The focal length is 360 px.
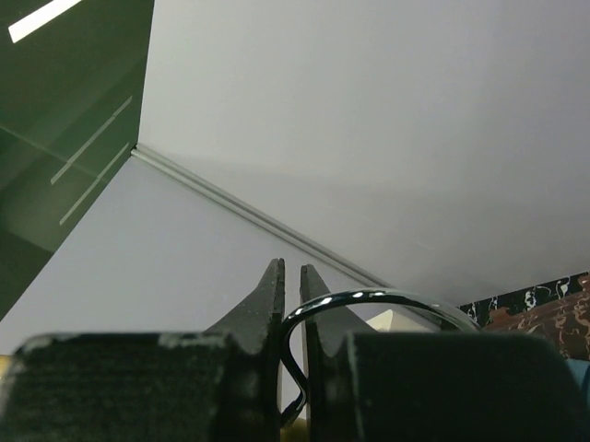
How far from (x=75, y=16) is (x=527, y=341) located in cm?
261.8

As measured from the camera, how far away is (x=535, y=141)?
0.532m

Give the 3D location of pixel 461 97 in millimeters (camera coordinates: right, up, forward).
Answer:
(234, 184, 516)

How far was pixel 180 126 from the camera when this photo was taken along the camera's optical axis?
0.764 metres

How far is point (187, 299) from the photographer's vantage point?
2.619 feet

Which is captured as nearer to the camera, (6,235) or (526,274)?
(526,274)

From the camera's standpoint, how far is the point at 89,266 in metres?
0.749

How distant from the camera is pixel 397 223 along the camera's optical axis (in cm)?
78.2

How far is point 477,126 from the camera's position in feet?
1.782

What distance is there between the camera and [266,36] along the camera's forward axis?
541mm

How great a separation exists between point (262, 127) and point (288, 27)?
20.4 centimetres

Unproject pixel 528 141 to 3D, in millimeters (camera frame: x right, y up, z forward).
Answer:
(344, 125, 535)

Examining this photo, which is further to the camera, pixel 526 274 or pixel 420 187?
pixel 526 274

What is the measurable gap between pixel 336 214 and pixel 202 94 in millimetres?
376

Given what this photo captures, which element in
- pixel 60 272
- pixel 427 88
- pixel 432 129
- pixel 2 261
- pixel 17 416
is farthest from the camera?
pixel 2 261

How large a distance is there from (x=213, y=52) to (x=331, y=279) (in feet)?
1.994

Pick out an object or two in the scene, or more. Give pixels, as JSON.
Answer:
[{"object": "hanger hook", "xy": [370, 295]}]

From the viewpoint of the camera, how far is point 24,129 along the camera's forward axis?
202.0cm
